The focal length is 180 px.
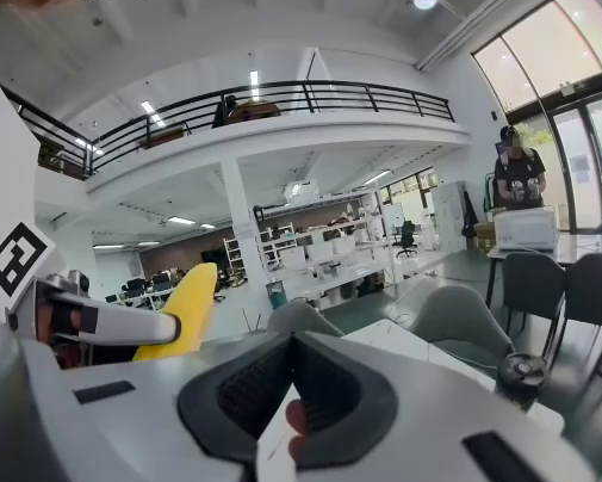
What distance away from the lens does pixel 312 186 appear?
2.43 metres

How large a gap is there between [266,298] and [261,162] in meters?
2.33

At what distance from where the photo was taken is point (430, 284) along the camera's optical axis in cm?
238.7

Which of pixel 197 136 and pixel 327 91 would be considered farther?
pixel 327 91

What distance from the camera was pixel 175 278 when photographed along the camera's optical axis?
17.083 ft

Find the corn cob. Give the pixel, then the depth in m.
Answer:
[182, 309], 0.135 m

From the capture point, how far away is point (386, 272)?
9.894 ft

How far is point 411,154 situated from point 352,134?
2910mm

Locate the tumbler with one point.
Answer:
(523,377)

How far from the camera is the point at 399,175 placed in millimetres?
5500

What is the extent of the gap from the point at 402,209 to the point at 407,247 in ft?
4.33

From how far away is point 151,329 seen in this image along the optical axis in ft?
0.32

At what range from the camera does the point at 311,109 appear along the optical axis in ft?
8.21

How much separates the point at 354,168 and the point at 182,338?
5.25 meters

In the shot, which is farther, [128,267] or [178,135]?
[128,267]

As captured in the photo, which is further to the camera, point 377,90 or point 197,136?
point 377,90

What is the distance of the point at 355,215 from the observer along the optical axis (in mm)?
3167

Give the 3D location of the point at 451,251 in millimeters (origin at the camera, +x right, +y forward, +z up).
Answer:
(3854, 3910, -234)

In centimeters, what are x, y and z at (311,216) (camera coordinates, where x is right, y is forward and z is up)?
(42.4, 703.2, 96.0)
